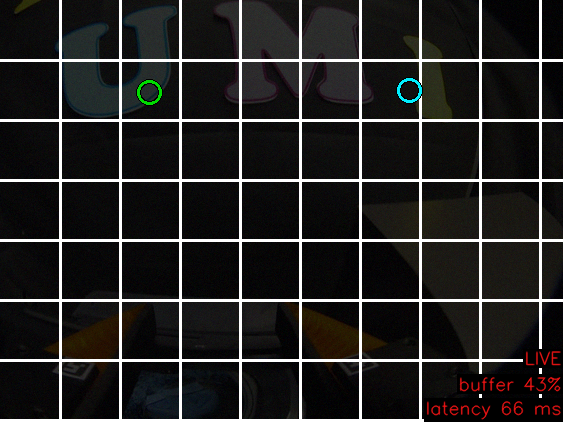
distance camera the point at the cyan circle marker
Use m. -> approximately 0.392 m
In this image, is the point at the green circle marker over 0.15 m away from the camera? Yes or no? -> yes
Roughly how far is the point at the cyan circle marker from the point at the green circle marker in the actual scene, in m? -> approximately 0.482 m
